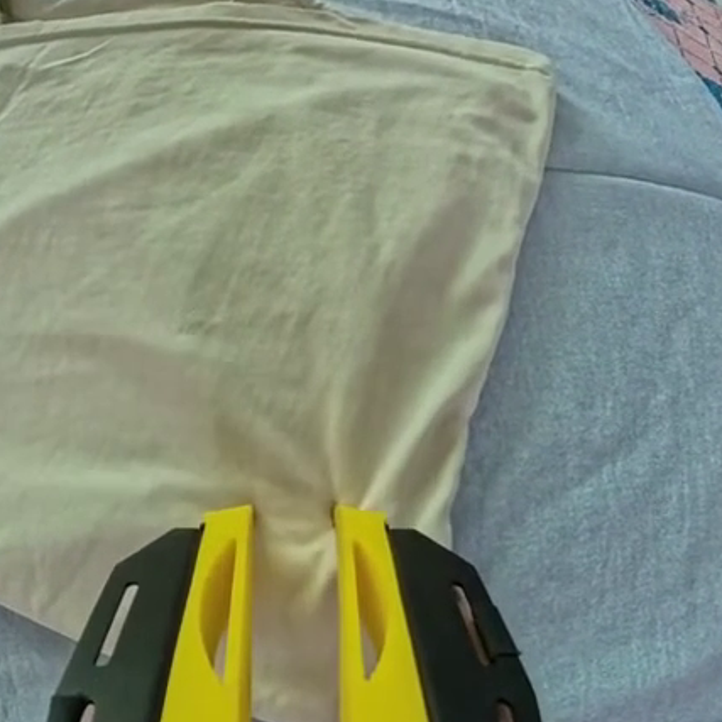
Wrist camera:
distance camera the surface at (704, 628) 16.7 centimeters.
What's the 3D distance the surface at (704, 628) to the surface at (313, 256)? 24.4 centimeters.
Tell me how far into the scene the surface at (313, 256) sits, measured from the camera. 20.2 centimeters.
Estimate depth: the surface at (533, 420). 19.2 centimeters.
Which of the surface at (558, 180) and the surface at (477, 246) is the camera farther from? The surface at (558, 180).
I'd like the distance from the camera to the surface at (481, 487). 18.1 centimeters.
